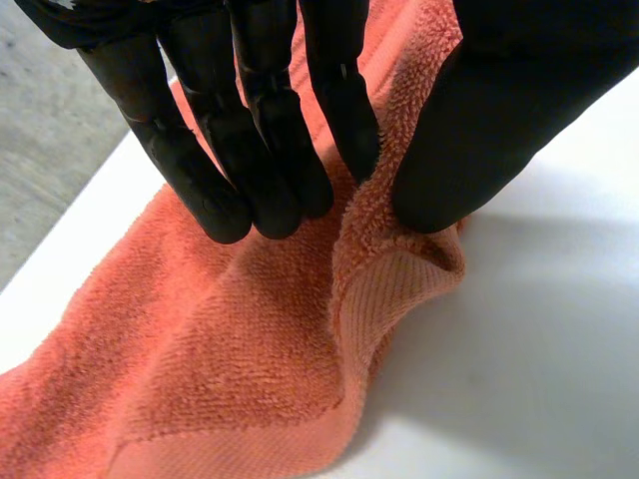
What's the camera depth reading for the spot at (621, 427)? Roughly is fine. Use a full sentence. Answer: From where the picture was taken, the spot at (621, 427) is about 0.09 meters away.
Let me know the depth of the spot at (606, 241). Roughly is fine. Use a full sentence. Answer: Looking through the camera, the spot at (606, 241) is about 0.11 meters away.
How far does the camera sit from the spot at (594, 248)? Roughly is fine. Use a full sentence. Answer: The spot at (594, 248) has a depth from the camera of 0.11 meters.
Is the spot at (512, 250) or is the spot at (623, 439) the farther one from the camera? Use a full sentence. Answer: Of the pair the spot at (512, 250) and the spot at (623, 439), the one farther out is the spot at (512, 250).
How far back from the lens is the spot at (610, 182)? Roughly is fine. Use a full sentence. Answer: From the viewpoint of this photo, the spot at (610, 182) is 0.12 meters away.
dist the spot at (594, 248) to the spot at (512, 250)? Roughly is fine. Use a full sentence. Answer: Measured point to point, the spot at (594, 248) and the spot at (512, 250) are 0.02 meters apart.
